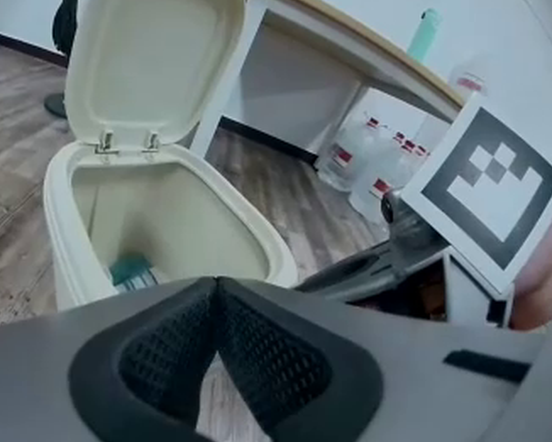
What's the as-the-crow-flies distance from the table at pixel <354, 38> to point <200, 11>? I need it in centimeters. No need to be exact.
Close to 61 cm.

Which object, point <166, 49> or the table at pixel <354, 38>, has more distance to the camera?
The table at pixel <354, 38> is deeper.

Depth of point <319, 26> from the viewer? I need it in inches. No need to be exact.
Roughly 25 in from the viewpoint.

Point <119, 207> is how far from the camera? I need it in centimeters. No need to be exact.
Approximately 38 cm.

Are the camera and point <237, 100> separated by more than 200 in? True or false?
False.

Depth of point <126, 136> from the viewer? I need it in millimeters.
About 292 mm.

